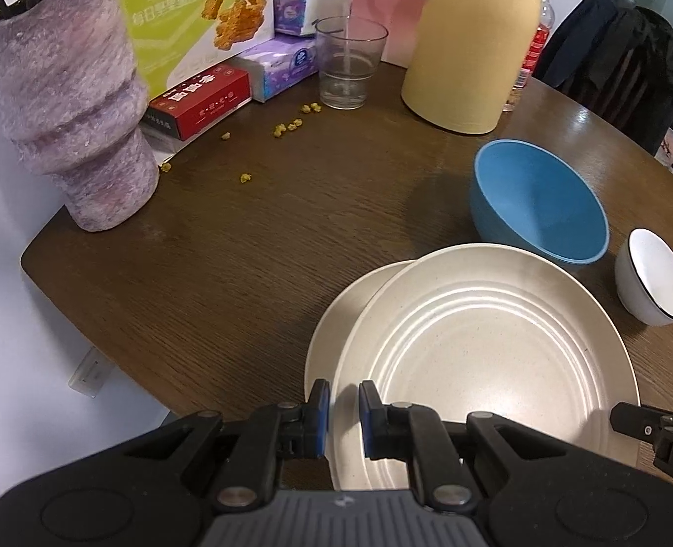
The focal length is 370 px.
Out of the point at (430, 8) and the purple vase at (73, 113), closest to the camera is the purple vase at (73, 113).
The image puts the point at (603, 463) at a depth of 0.055m.
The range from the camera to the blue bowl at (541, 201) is 0.350m.
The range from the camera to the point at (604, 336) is 0.185m.
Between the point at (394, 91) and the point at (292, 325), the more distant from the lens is the point at (394, 91).
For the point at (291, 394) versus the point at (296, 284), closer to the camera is the point at (291, 394).
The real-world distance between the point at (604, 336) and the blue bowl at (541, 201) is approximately 0.209m.
